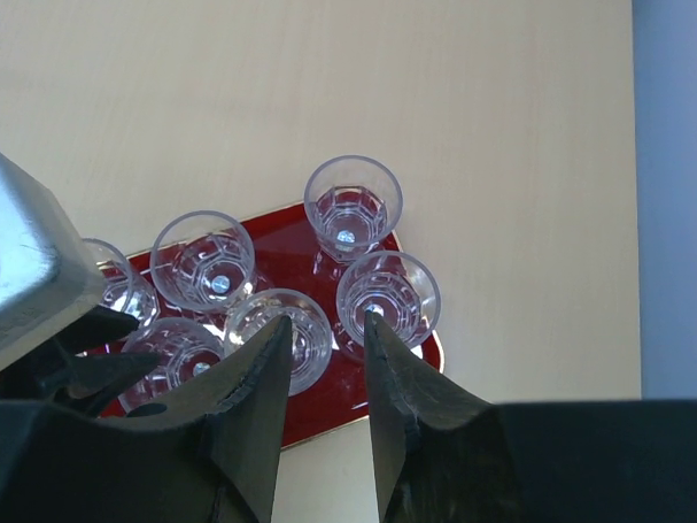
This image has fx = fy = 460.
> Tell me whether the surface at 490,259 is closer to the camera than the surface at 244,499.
no
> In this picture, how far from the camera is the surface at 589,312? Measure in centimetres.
~35.7cm
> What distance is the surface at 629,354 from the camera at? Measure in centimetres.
~35.0cm
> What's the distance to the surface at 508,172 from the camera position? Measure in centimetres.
~38.6cm
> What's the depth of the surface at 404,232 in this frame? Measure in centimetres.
~36.7cm
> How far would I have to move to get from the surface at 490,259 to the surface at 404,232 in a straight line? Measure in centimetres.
~7.2cm
